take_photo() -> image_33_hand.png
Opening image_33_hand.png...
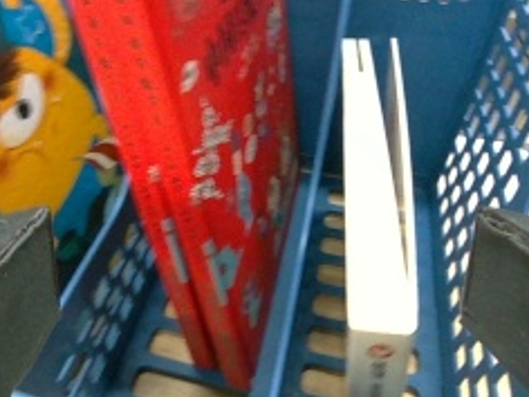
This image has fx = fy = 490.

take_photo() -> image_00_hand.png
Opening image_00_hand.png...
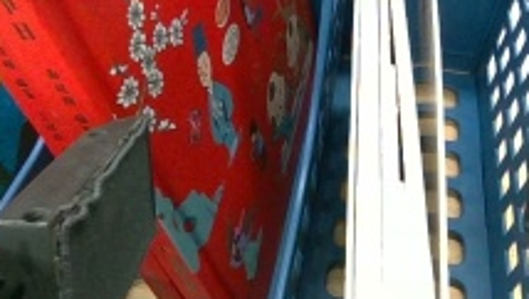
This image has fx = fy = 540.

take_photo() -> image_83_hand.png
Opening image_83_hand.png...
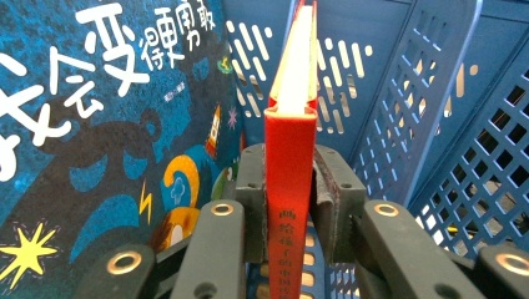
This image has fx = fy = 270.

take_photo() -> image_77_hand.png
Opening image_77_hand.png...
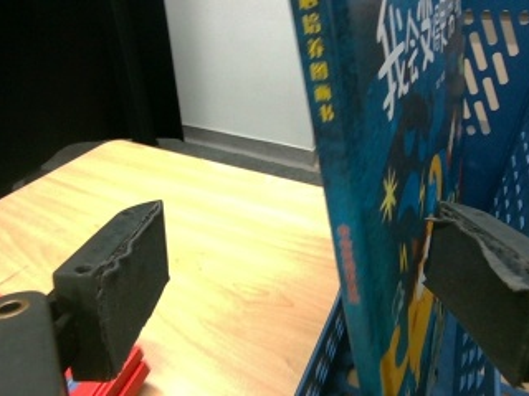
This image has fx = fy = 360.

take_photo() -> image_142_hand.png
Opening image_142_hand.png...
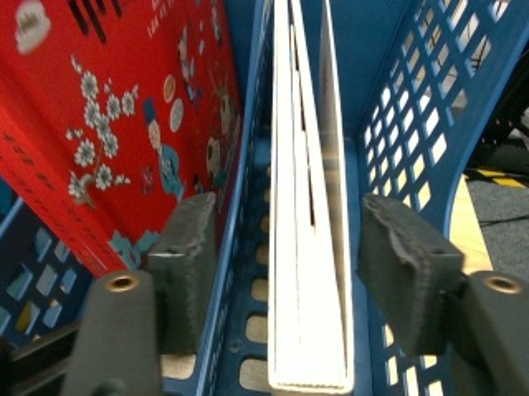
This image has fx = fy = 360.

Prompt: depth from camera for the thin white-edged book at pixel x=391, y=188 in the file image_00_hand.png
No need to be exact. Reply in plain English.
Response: It's roughly 11 cm from the lens.

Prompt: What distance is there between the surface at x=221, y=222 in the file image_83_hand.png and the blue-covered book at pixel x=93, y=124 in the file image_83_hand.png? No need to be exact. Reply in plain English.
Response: Close to 7 cm.

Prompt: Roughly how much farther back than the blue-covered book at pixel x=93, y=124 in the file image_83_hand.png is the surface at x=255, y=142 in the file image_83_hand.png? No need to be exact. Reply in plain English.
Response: Around 18 cm, I think.

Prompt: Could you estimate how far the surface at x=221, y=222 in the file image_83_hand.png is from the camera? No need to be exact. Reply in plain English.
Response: The depth is 6 cm.

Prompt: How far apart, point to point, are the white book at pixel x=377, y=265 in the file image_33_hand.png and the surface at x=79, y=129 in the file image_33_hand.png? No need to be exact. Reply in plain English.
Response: ~16 cm

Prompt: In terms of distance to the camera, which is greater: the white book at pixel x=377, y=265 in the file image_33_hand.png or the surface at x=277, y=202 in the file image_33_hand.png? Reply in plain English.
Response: It's the surface at x=277, y=202 in the file image_33_hand.png.

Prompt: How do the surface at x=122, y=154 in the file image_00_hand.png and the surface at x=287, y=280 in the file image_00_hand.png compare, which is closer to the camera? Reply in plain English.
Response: The surface at x=122, y=154 in the file image_00_hand.png, by the look of it.

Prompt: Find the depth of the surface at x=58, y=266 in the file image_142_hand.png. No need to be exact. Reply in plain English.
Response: Looks like 17 cm.

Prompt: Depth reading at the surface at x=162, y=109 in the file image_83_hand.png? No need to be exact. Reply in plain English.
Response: Its depth is about 14 cm.

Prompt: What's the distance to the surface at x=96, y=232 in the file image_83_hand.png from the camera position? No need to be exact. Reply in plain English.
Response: Its depth is about 10 cm.

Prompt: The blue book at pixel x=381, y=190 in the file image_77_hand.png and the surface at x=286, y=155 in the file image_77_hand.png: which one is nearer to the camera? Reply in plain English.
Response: The blue book at pixel x=381, y=190 in the file image_77_hand.png, by the look of it.

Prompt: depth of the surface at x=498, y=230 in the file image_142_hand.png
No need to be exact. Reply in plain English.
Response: Roughly 103 cm.

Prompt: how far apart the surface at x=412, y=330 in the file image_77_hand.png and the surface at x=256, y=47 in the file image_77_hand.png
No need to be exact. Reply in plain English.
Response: Close to 150 cm.

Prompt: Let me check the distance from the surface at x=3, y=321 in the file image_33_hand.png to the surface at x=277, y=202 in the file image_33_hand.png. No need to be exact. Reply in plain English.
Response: approx 21 cm

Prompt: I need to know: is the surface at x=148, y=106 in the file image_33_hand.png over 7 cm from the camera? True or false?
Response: true

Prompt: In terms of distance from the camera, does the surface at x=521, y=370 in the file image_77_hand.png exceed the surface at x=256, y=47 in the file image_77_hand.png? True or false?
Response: false

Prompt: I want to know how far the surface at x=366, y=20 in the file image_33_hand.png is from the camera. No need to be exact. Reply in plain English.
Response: That's 30 cm.

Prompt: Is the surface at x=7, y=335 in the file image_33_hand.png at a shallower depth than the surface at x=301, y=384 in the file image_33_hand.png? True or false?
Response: true

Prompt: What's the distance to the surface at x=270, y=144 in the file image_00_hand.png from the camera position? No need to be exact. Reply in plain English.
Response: 22 cm or so.

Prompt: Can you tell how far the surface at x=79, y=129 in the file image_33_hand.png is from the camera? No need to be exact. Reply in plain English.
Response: Roughly 23 cm.

